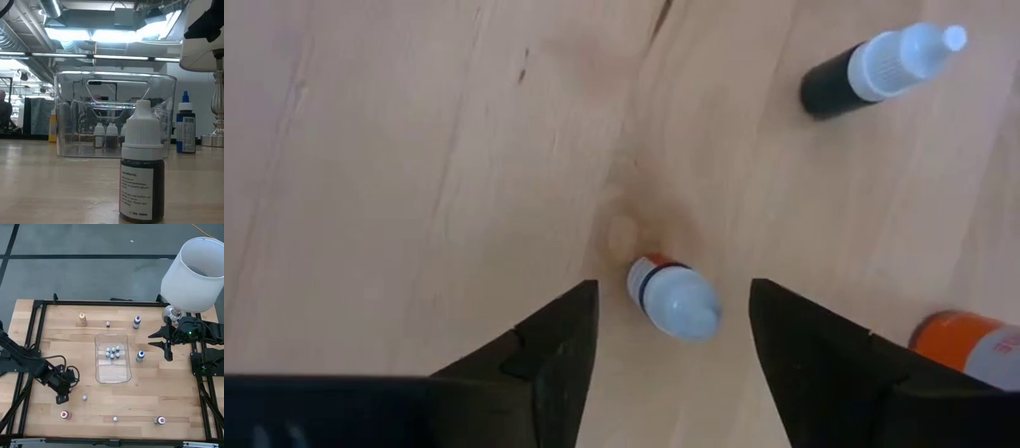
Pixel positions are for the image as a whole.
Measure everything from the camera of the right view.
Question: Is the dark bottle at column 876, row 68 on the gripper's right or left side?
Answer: right

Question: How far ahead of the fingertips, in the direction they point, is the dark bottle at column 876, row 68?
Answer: approximately 0.021 m

